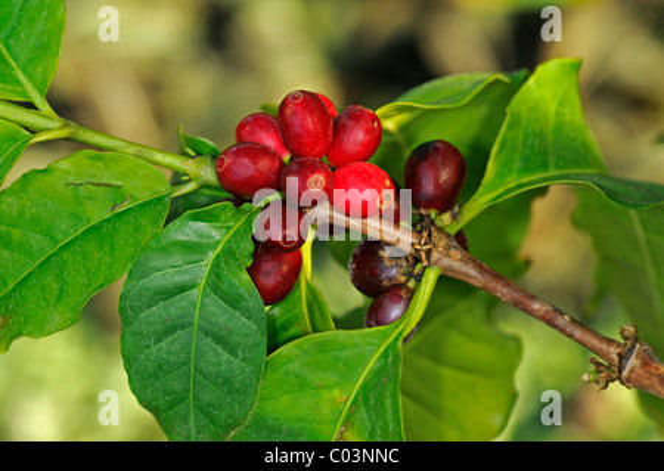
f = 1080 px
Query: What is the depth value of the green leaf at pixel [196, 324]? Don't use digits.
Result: nine inches
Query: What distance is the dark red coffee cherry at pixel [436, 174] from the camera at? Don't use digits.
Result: ten inches
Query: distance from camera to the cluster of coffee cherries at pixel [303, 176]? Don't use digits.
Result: nine inches
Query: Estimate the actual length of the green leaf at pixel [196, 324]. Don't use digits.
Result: two inches
